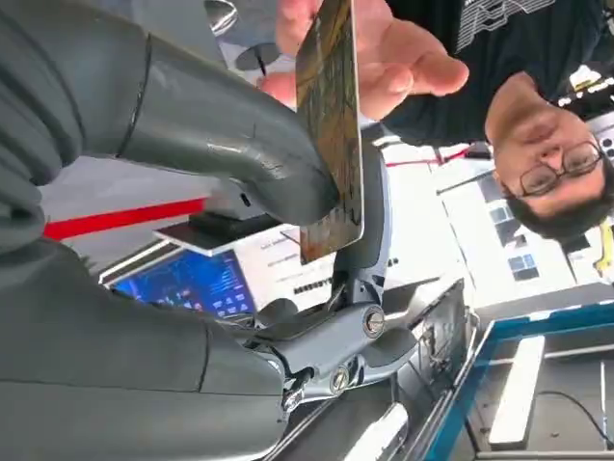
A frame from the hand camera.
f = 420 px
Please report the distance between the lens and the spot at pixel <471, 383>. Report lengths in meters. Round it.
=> I'd estimate 3.03 meters.
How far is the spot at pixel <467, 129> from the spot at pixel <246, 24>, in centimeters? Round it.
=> Looks like 162 centimeters.
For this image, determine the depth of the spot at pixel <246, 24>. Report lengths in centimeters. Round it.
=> 208 centimeters, roughly.
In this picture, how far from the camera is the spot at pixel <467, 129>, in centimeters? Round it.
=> Estimated at 83 centimeters.
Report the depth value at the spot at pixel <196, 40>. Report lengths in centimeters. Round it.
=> Roughly 137 centimeters from the viewpoint.
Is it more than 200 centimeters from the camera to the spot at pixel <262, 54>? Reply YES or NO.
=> YES
